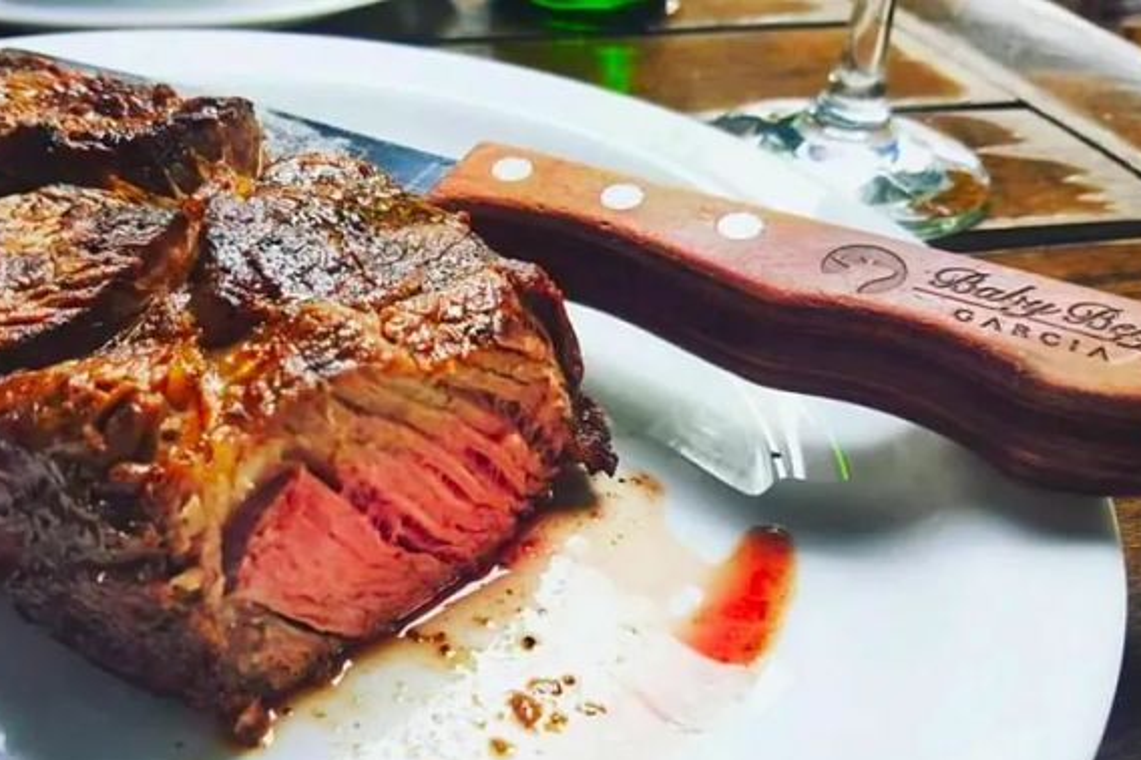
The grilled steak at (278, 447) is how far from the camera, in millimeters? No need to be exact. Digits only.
344
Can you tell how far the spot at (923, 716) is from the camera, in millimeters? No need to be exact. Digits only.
336
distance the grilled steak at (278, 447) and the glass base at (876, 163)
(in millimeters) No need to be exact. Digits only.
240
